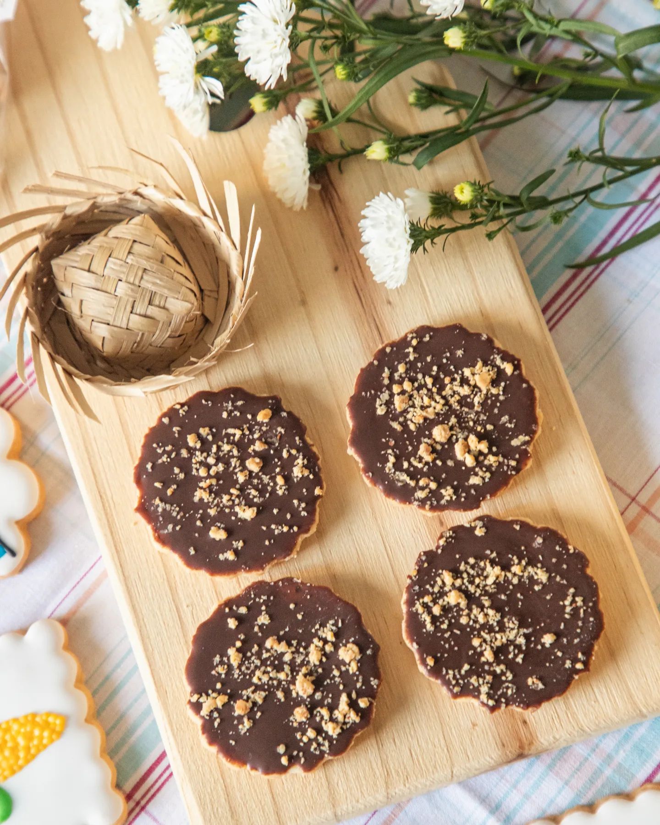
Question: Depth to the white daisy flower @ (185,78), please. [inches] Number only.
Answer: 12.5

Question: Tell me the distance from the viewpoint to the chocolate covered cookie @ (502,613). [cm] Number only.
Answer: 33.7

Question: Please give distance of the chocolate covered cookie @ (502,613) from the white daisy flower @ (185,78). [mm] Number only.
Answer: 196

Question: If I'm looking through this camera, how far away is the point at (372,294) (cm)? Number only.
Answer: 35.3

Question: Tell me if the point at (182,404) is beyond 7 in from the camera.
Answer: yes

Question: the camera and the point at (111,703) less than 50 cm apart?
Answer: yes

